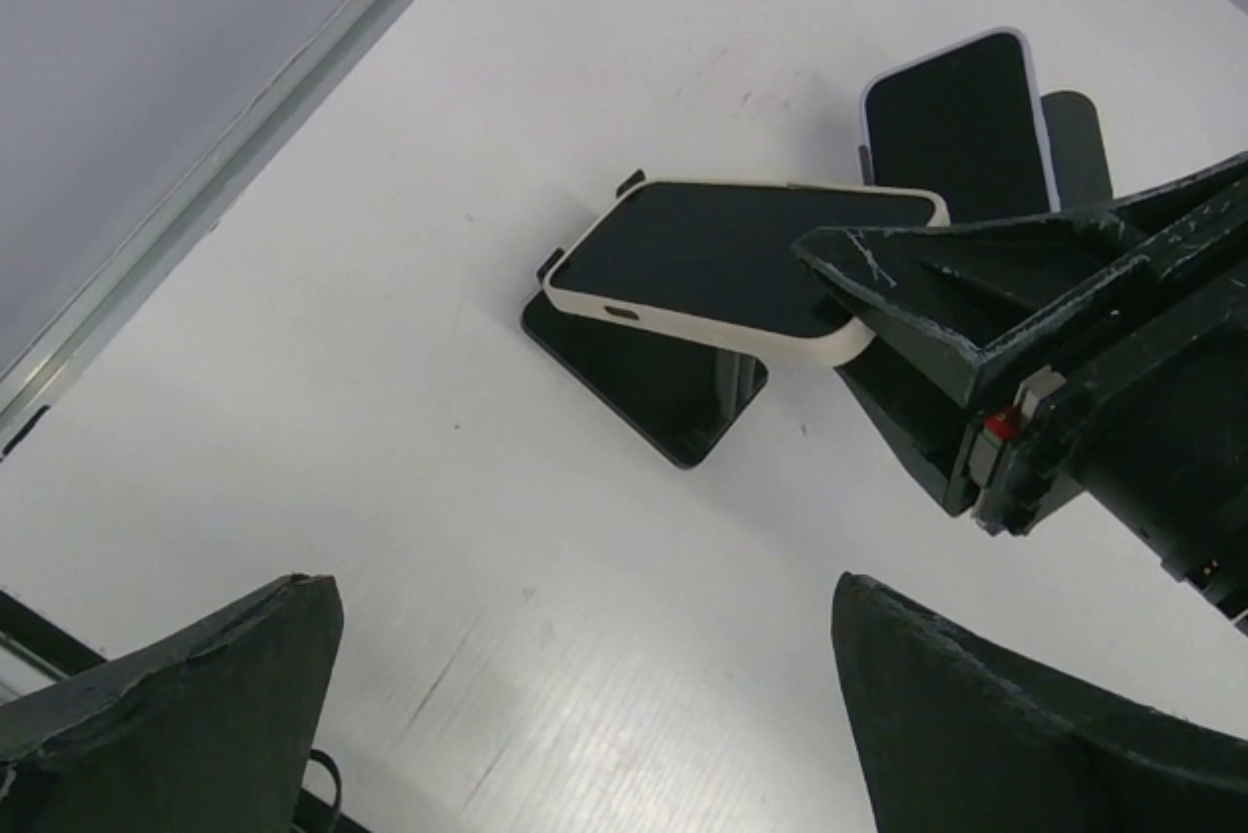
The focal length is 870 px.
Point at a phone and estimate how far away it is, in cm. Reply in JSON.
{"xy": [948, 110], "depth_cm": 38.8}
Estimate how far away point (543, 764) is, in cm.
38.9
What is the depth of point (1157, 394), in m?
0.214
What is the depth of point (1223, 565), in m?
0.206
